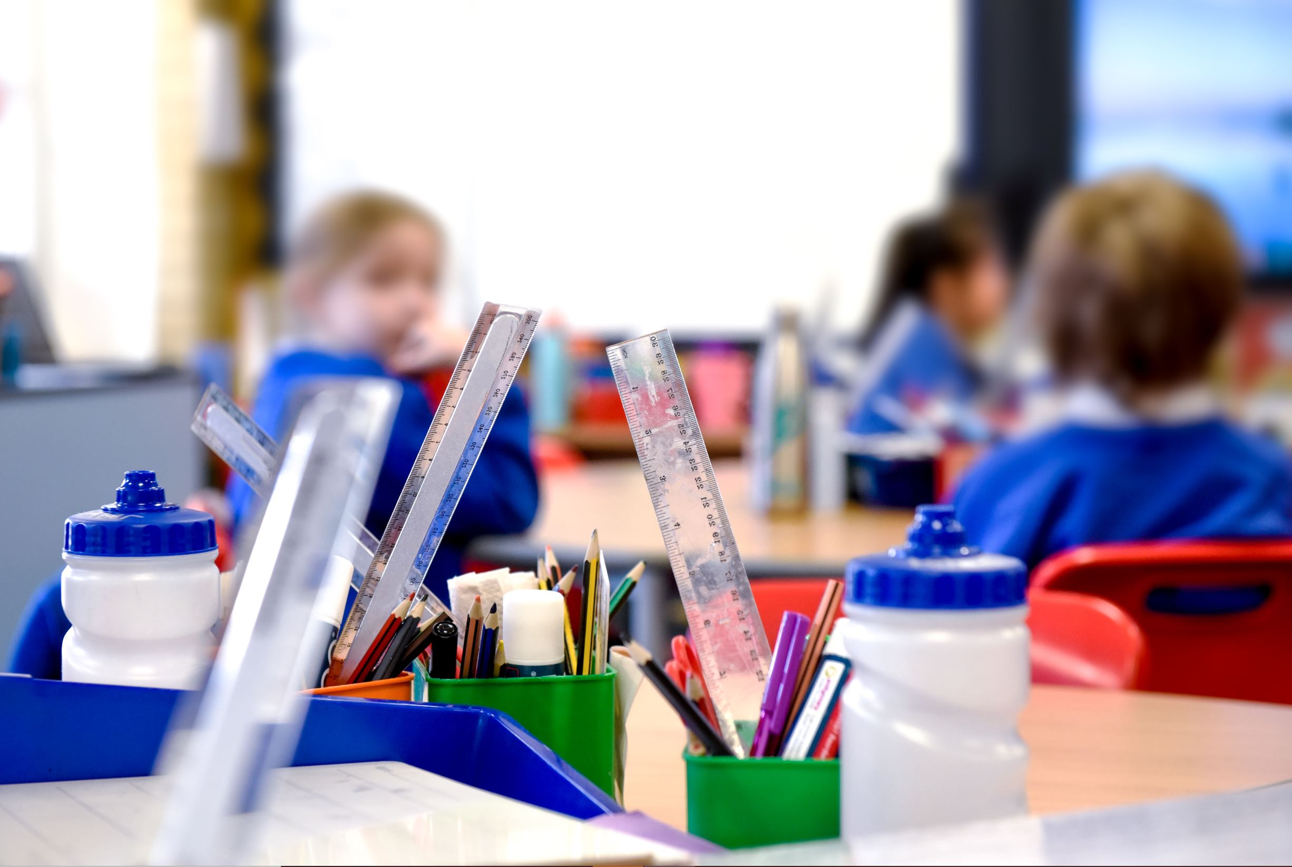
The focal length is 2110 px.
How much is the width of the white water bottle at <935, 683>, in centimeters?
It measures about 8.2 cm.
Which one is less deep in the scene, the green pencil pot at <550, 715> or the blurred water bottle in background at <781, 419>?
The green pencil pot is closer.
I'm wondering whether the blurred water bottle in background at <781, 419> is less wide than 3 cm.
No.
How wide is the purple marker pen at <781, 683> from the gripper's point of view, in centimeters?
Roughly 1.4 cm.
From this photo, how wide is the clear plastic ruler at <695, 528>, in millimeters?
Around 35 mm across.
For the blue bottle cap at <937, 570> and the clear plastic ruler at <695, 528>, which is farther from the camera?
The clear plastic ruler is the farther one.
